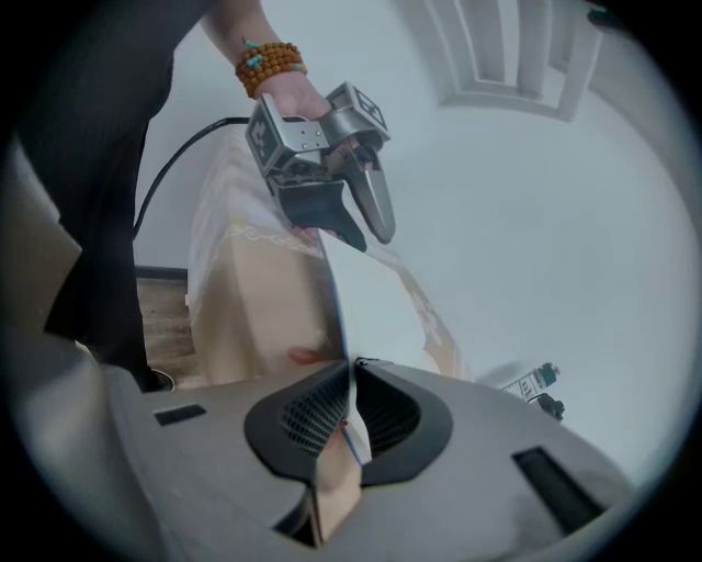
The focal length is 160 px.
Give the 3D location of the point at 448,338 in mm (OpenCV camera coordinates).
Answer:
(306, 196, 469)

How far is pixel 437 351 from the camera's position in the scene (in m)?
0.326

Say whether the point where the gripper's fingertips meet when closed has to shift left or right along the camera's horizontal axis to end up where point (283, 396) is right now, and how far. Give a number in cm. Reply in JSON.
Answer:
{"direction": "left", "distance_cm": 2.3}

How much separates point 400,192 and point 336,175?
61.8 centimetres

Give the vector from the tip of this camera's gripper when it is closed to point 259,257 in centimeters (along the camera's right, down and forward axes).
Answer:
(-7.9, -7.2, 3.4)

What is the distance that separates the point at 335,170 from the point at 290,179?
0.047m

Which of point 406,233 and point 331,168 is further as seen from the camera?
point 406,233

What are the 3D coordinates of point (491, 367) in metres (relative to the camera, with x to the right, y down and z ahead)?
(0.493, 0.318, 0.438)

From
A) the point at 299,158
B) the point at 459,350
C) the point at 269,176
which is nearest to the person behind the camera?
the point at 299,158

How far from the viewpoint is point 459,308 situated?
1.721 feet

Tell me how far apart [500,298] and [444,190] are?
454mm

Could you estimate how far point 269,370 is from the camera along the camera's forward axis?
0.090 meters

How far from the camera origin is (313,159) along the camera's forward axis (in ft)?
0.410

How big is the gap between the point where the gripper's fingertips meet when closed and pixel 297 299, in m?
0.066

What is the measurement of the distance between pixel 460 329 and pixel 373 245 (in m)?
0.431

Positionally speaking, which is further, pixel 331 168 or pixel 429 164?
pixel 429 164

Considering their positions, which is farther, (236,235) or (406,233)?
(406,233)

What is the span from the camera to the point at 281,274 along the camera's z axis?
0.147m

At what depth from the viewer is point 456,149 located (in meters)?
0.527

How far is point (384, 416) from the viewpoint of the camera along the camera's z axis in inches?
2.95

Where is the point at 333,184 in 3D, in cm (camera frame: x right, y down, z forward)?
(-2.1, -10.3, 16.9)

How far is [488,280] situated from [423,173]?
502 mm

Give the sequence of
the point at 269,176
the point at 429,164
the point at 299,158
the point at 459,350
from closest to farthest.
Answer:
the point at 299,158 → the point at 269,176 → the point at 459,350 → the point at 429,164

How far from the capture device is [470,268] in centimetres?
51.1

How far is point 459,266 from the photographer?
0.533 meters

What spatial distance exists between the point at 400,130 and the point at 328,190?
2.858 ft

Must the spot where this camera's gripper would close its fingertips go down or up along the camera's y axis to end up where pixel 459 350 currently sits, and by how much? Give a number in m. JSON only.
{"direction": "down", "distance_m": 0.202}
